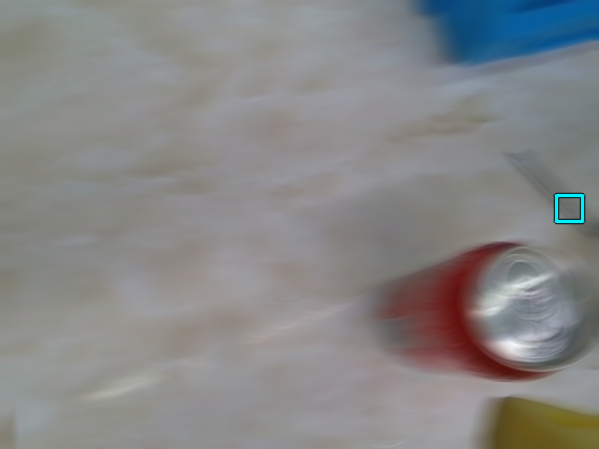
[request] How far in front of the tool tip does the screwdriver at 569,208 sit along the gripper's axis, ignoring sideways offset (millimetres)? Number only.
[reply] 249
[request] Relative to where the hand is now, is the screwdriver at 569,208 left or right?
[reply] right
